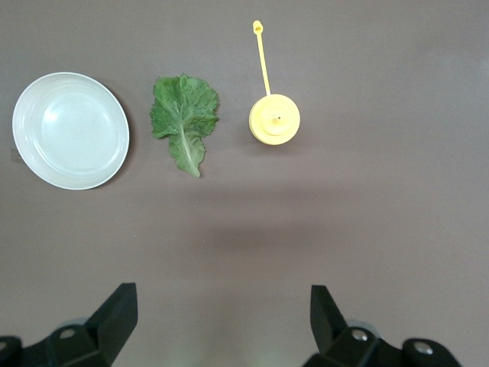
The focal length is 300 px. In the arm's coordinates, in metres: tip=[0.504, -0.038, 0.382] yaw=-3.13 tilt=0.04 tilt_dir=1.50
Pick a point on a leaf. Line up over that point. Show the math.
Leaf: at (182, 115)
Where the gripper would land: (239, 185)
Offset right in the image ≈ -0.096 m
Offset up in the image ≈ 0.126 m
Image right, in the arm's axes = (cos(yaw), sin(yaw)) = (cos(-3.13), sin(-3.13)) = (-1.000, -0.012)
Image up, in the arm's axes = (-sin(yaw), cos(yaw)) = (0.012, -1.000)
Move = offset right × image right + offset up × image up = -0.096 × (-1.000, -0.012) + 0.126 × (0.012, -1.000) = (0.098, -0.125) m
Goal = tip + move = (0.504, -0.038) + (0.098, -0.125) = (0.602, -0.163) m
Length of the move = √(0.098² + (-0.125)²) = 0.159 m
Lined up already (within 0.02 m)? 0.159 ≥ 0.02, so no
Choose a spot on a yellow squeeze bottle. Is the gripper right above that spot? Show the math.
Yellow squeeze bottle: at (273, 115)
Where the gripper would land: (239, 185)
Offset right in the image ≈ 0.046 m
Offset up in the image ≈ 0.111 m
Image right, in the arm's axes = (cos(yaw), sin(yaw)) = (cos(-3.13), sin(-3.13)) = (-1.000, -0.012)
Image up, in the arm's axes = (-sin(yaw), cos(yaw)) = (0.012, -1.000)
Move = offset right × image right + offset up × image up = 0.046 × (-1.000, -0.012) + 0.111 × (0.012, -1.000) = (-0.045, -0.112) m
Goal = tip + move = (0.504, -0.038) + (-0.045, -0.112) = (0.459, -0.150) m
Length of the move = √((-0.045)² + (-0.112)²) = 0.121 m
Lined up (within 0.02 m)? 0.121 ≥ 0.02, so no
